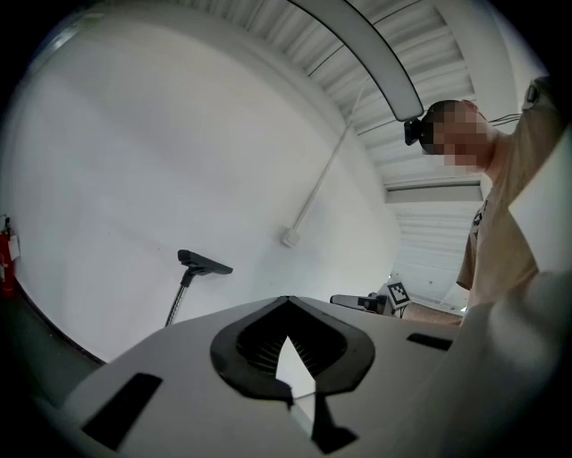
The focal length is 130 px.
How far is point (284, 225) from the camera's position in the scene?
757mm

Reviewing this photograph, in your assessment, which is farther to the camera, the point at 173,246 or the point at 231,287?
the point at 231,287

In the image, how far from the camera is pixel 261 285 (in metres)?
0.700

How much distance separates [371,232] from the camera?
1283mm

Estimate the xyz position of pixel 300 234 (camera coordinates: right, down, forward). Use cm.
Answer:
(8.8, 3.5, 81.4)

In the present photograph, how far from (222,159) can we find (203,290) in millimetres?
627

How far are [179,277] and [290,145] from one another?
0.928m

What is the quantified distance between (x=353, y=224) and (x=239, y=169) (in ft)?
3.219

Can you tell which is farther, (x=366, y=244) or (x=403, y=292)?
(x=366, y=244)

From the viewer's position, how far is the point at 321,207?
2.920ft

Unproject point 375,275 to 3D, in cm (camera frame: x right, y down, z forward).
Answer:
(109.3, 56.2, 142.8)

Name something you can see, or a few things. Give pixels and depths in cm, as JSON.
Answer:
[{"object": "nozzle", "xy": [203, 262], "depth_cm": 40.8}]

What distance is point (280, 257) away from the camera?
75.1cm

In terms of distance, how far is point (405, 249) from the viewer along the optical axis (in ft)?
7.060

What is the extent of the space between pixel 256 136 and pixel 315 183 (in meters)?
0.468

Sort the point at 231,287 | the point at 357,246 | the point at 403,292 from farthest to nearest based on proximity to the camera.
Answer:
the point at 357,246 > the point at 231,287 > the point at 403,292

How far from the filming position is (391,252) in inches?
66.93

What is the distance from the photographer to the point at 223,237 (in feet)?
1.952
